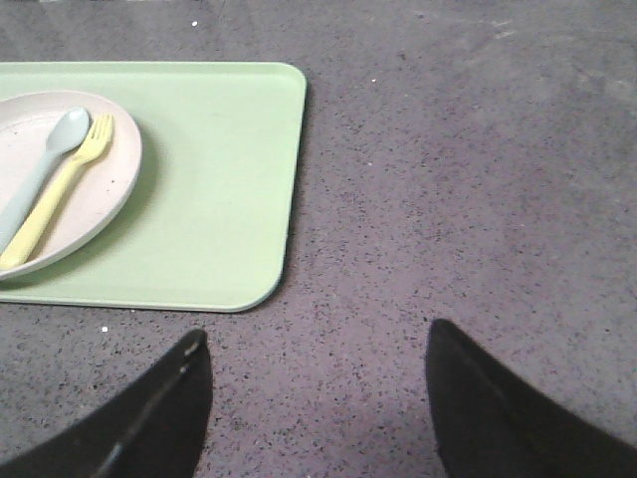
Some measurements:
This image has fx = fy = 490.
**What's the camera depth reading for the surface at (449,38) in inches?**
19.9 inches

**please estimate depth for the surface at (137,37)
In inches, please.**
21.1 inches

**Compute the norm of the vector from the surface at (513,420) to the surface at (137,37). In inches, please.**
22.2 inches

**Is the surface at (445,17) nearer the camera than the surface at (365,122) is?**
no

